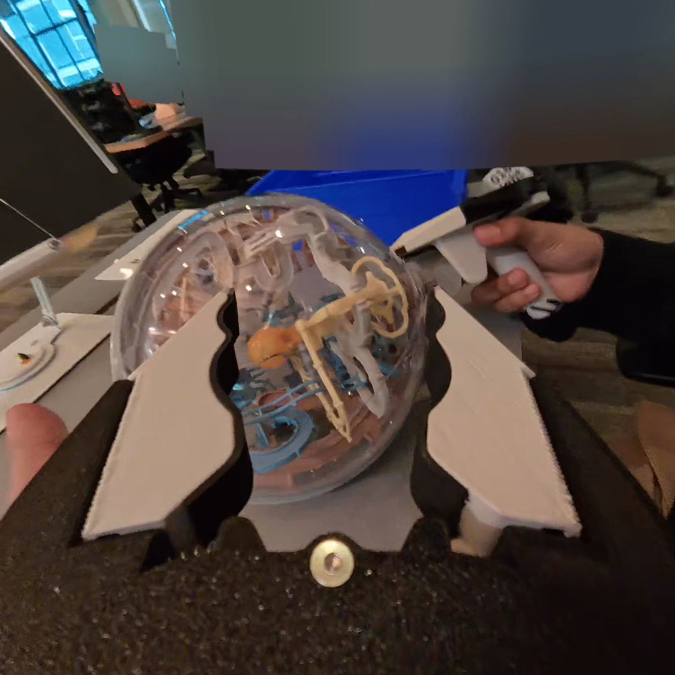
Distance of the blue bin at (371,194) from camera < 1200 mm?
yes
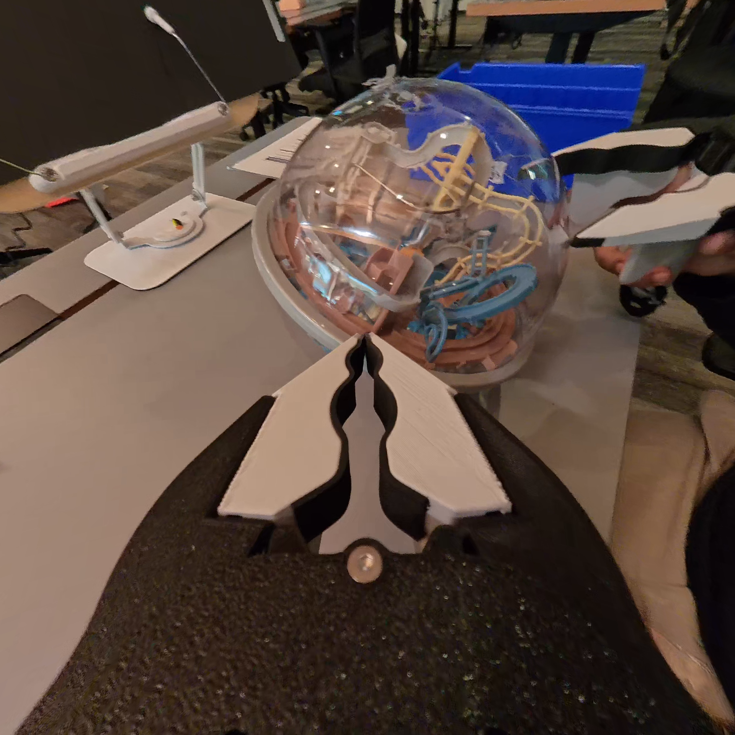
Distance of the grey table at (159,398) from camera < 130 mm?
no
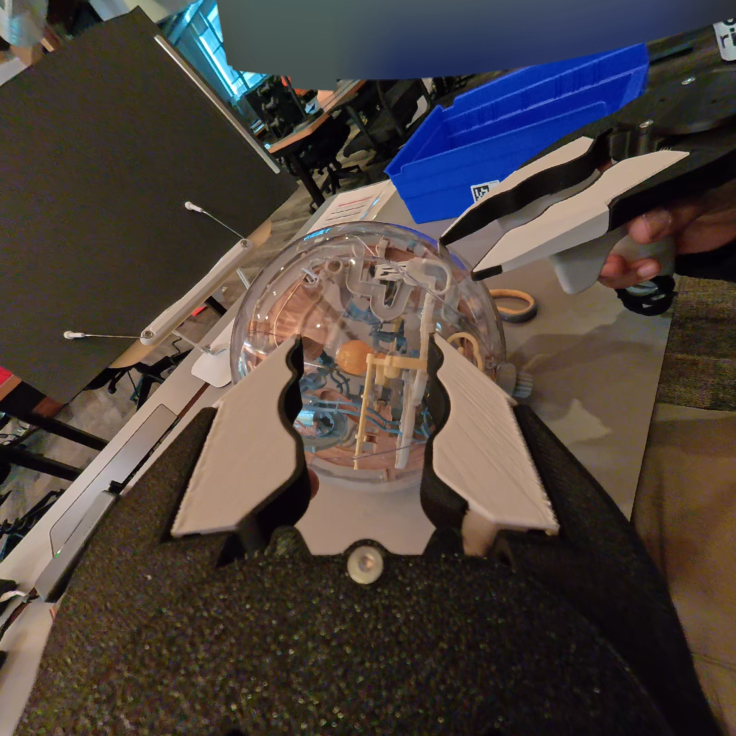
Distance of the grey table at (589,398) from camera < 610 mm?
yes
